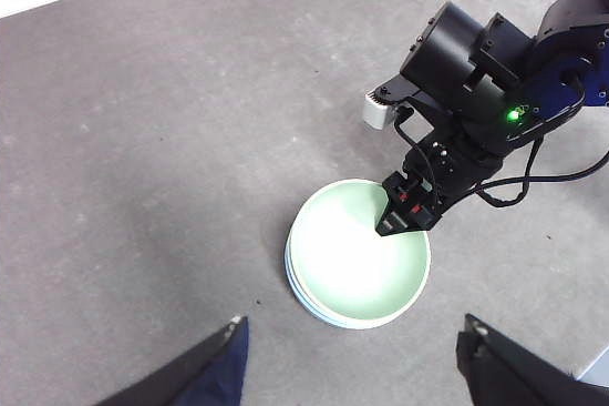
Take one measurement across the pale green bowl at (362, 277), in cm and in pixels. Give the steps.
True size ≈ 14.6 cm
Edges: (304, 204), (404, 310)
Size in the image = √((404 − 304)² + (310 − 204)²) = 146 px
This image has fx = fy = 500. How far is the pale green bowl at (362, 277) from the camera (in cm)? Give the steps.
Depth = focal length × true size / size in the image = 500 × 14.6 / 146 = 50.0 cm
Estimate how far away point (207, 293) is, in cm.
51.4
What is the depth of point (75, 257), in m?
0.52
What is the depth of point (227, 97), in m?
0.66
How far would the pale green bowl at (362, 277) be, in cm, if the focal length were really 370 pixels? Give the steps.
Depth = focal length × true size / size in the image = 370 × 14.6 / 146 = 37.0 cm
